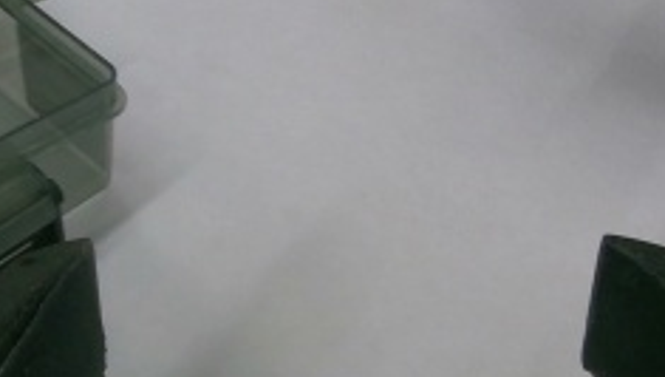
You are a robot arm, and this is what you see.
Q1. Is it pixel (x=459, y=369) or pixel (x=125, y=372) that's farther from the camera? Return JSON.
A1. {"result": "pixel (x=459, y=369)"}

Q2. Is it pixel (x=400, y=171) or pixel (x=488, y=367) that's farther from the camera? Return JSON.
A2. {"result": "pixel (x=400, y=171)"}

Q3. Is it pixel (x=233, y=205) or pixel (x=394, y=35) that's farther from the camera? Return JSON.
A3. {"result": "pixel (x=394, y=35)"}

Q4. What's the depth to pixel (x=301, y=202) in centimeters? Return JSON.
A4. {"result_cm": 19.0}

Q5. If you measured straight from pixel (x=301, y=202) to pixel (x=459, y=369) with a ruler, what would you get in centimeters? Return JSON.
A5. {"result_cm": 6.7}

